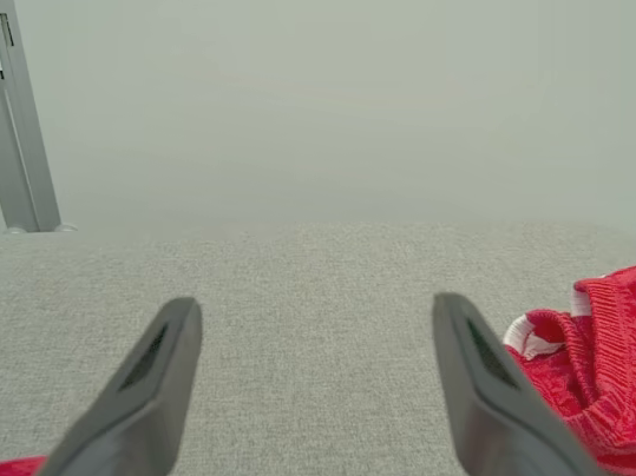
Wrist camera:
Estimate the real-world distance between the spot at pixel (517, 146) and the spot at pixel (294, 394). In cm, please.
It comes to 60.0 cm.

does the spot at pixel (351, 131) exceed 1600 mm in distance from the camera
no

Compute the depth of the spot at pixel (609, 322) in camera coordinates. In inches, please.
Close to 11.4 in.

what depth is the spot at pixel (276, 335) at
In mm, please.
Roughly 329 mm.

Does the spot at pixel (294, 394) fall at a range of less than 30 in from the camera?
yes

